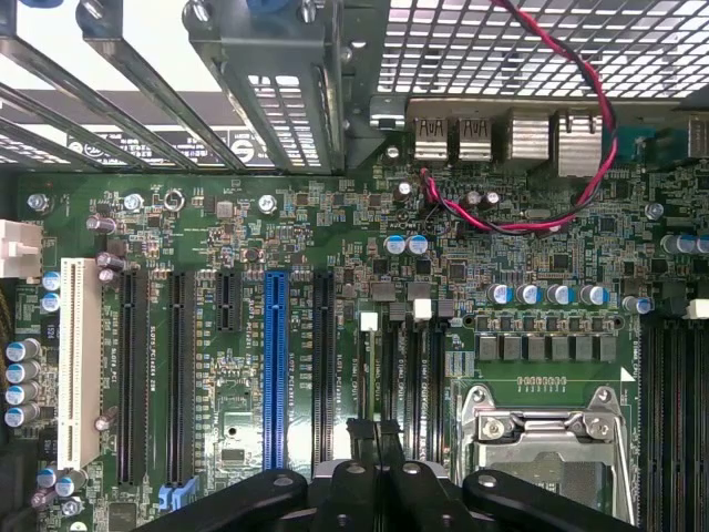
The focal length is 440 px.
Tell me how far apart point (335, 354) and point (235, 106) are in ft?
0.368

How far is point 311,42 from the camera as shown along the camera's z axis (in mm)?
84

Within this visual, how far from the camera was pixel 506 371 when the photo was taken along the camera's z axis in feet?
0.633

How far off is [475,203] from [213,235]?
11.5 centimetres

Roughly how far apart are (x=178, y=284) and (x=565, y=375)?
0.175m

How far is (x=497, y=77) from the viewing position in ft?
0.466

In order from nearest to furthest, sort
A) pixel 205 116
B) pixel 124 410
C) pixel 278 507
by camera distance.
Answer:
1. pixel 278 507
2. pixel 205 116
3. pixel 124 410

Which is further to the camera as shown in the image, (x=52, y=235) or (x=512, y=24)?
(x=52, y=235)

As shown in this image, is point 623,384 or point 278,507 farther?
point 623,384

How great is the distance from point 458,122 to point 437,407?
0.397 feet

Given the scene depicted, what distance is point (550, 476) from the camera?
0.190m

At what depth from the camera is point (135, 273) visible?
18.5 cm

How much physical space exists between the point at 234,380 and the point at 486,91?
0.155 meters

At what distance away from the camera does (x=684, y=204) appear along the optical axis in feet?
0.643

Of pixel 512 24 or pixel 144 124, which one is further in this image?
pixel 144 124

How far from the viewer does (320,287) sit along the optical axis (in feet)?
0.622

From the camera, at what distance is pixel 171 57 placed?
9.3 centimetres

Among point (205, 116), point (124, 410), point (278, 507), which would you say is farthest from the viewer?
point (124, 410)

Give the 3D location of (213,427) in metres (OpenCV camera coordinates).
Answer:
(-0.062, 0.069, 0.191)

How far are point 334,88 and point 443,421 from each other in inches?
5.77

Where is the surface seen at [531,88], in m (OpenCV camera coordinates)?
(0.062, -0.064, 0.151)

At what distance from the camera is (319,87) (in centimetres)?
10.3

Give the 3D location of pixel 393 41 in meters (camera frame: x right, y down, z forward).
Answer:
(0.011, -0.064, 0.120)
